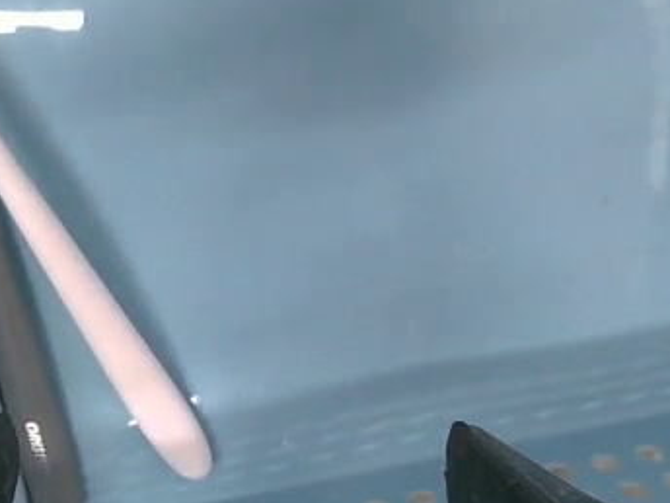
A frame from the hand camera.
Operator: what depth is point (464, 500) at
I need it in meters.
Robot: 0.133
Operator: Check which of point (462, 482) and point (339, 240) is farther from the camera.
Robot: point (339, 240)
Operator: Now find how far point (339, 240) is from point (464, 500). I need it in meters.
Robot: 0.124
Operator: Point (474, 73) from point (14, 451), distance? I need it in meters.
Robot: 0.163
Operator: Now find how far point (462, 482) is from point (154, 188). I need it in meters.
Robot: 0.130
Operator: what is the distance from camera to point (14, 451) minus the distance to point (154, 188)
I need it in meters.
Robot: -0.088
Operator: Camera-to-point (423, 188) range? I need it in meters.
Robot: 0.250
